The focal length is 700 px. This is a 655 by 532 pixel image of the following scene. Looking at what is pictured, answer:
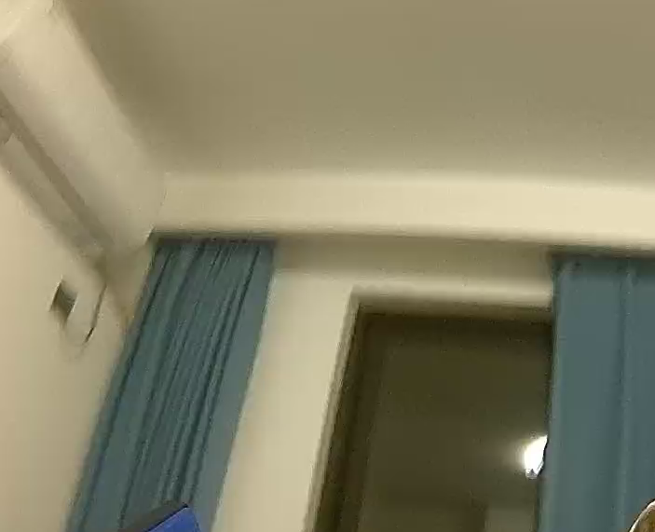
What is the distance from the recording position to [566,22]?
60.09 inches

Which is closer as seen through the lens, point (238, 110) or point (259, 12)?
point (259, 12)

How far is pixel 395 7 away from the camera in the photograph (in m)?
1.609

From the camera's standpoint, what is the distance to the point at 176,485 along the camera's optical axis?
76.64 inches

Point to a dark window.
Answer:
(437, 496)

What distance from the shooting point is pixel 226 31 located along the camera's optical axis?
5.803ft

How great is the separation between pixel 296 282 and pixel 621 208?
108.4cm

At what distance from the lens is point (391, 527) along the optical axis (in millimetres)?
1956

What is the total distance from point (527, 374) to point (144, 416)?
3.968 feet

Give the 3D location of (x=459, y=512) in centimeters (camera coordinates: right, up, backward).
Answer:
(38.1, -72.6, -192.0)

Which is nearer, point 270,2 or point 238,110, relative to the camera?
point 270,2

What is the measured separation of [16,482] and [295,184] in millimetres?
1249

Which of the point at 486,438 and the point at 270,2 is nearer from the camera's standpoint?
the point at 270,2

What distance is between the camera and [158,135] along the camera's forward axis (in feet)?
7.192

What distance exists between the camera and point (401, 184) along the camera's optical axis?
2.141m

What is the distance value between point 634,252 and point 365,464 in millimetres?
1048

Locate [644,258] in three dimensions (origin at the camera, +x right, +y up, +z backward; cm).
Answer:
(95.7, 3.7, -195.3)

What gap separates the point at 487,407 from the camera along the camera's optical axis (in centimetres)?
207.2

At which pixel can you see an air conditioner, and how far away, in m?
[36, 132], 1.607 m
